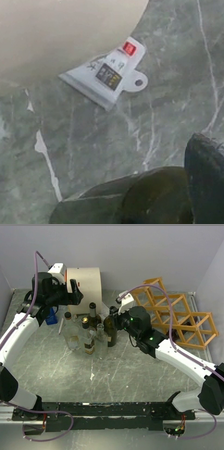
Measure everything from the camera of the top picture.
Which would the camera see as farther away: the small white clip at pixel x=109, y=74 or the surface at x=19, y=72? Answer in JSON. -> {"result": "small white clip at pixel x=109, y=74"}
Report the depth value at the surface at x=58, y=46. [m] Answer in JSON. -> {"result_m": 0.273}
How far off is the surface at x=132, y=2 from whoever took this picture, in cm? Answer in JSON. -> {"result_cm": 28.3}
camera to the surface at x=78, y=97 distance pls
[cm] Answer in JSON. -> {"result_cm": 46.1}
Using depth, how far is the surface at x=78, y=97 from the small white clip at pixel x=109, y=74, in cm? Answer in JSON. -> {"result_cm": 3.9}
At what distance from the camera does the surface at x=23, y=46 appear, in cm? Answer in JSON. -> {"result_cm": 25.5}
